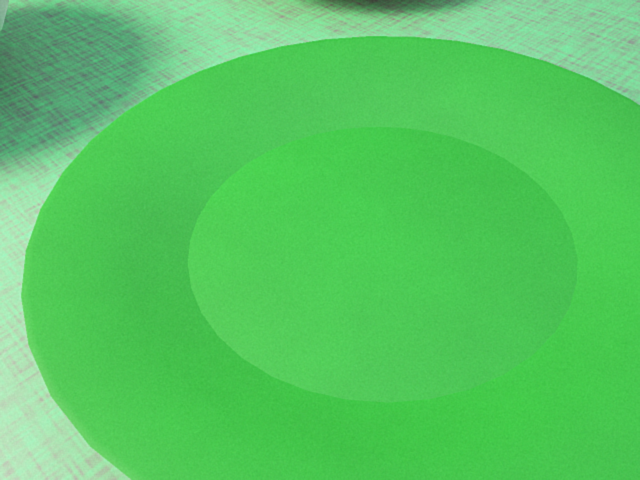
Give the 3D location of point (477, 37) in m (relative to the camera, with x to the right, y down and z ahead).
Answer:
(0.092, -0.118, 0.390)

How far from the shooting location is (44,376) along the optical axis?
205 mm

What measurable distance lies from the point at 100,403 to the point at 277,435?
0.05 meters

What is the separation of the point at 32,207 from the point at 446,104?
0.20 m

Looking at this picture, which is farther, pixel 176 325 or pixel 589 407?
pixel 176 325

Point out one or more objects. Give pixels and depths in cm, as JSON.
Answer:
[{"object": "plate", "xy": [351, 271], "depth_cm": 25.5}]

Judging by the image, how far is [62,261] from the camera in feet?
0.80

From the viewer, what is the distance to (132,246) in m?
0.26

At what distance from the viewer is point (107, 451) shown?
186mm

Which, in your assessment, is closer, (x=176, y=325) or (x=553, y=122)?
(x=176, y=325)

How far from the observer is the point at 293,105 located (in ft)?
1.08

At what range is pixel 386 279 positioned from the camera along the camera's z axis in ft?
0.83

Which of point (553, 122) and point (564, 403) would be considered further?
point (553, 122)

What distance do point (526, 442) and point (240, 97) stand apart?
21.0 cm

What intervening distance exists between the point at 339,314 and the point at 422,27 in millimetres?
230

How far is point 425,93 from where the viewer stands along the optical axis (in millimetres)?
330

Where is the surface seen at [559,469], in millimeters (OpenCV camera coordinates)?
(65, 62, 182)

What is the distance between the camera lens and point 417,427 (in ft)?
0.67
